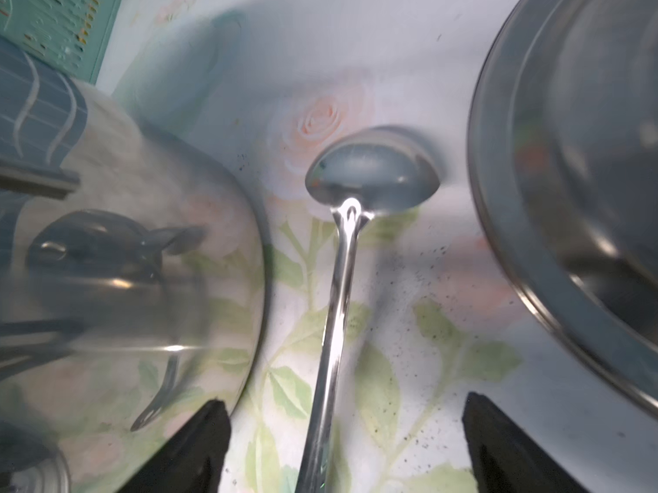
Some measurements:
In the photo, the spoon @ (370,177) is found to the right of the gripper.
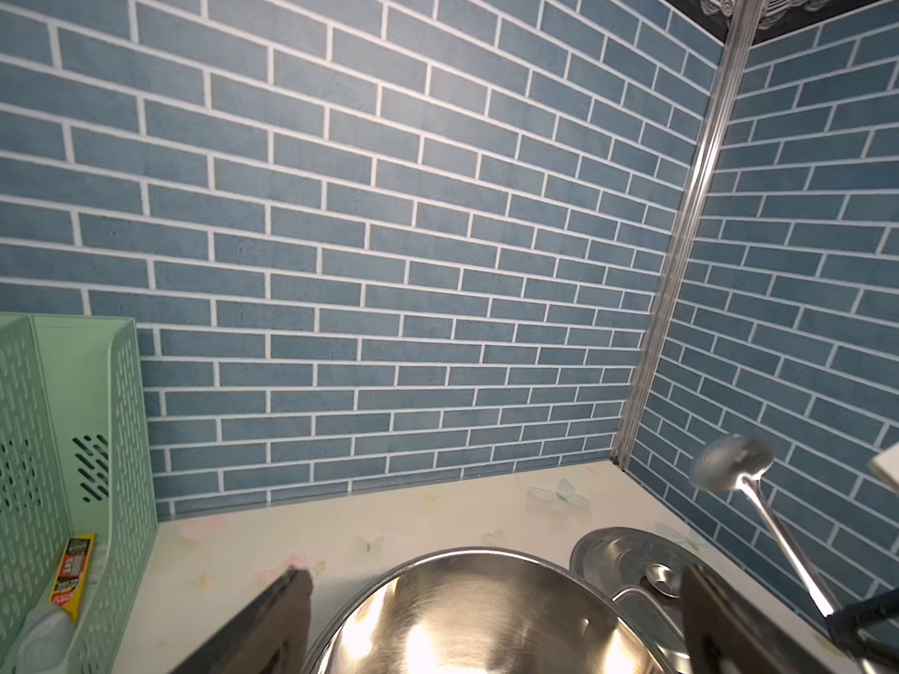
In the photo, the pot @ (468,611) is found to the left of the gripper.
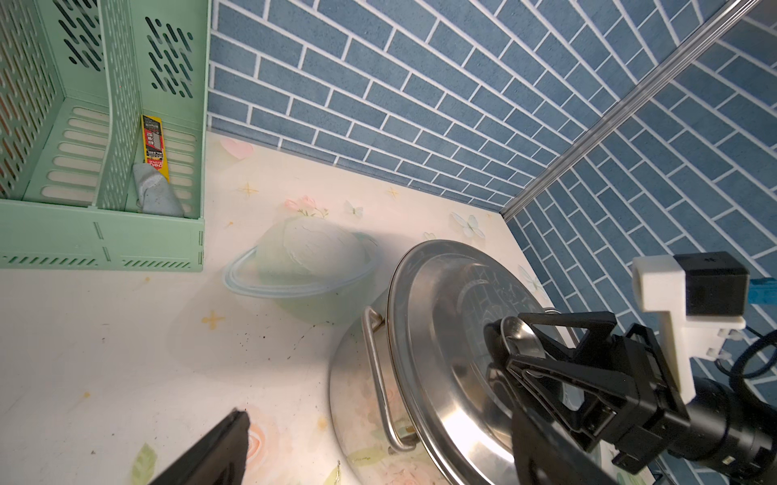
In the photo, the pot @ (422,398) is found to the right of the gripper.
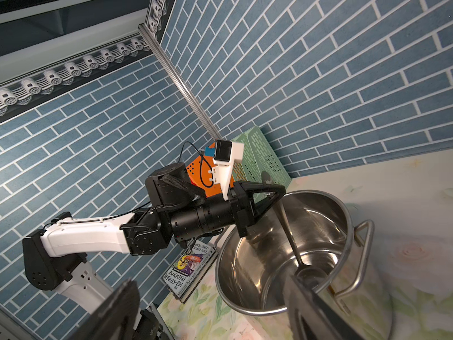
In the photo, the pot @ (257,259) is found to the right of the gripper.
